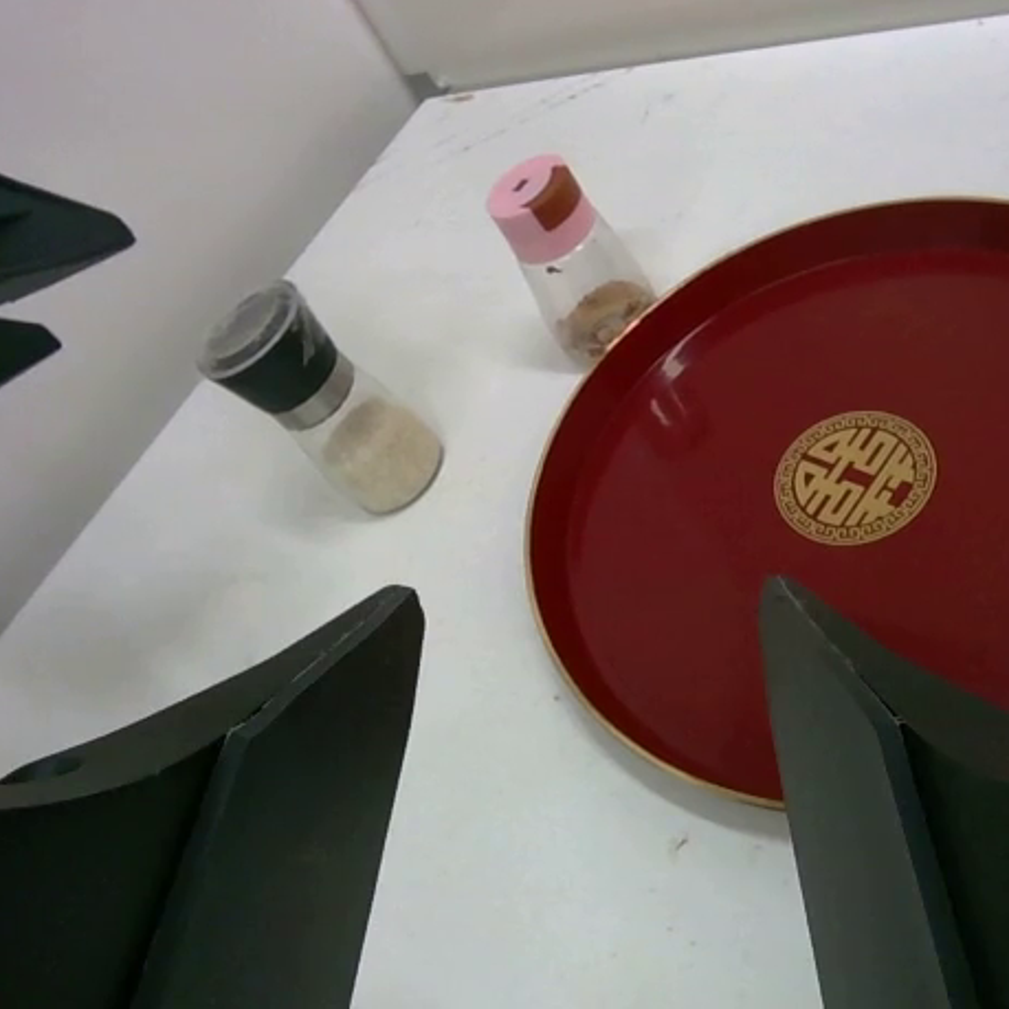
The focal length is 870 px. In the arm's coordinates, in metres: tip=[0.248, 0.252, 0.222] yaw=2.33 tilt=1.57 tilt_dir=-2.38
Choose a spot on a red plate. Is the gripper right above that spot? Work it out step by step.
Red plate: pixel (977, 416)
Going straight down, the gripper lands at: (856, 893)
Offset right in the picture ≈ 0.087 m
Offset up in the picture ≈ 0.180 m
Picture right, in the arm's axes = (cos(yaw), sin(yaw)) = (cos(2.33), sin(2.33)) = (-0.688, 0.725)
Picture up, in the arm's axes = (-sin(yaw), cos(yaw)) = (-0.725, -0.688)
Move = offset right · picture right + offset up · picture up = 0.087 · (-0.688, 0.725) + 0.180 · (-0.725, -0.688) = (-0.190, -0.061) m
Goal = tip + move = (0.248, 0.252) + (-0.190, -0.061) = (0.058, 0.191) m
Distance to move = √((-0.190)² + (-0.061)²) = 0.200 m
Lined up (within 0.02 m)? 0.200 ≥ 0.02, so no
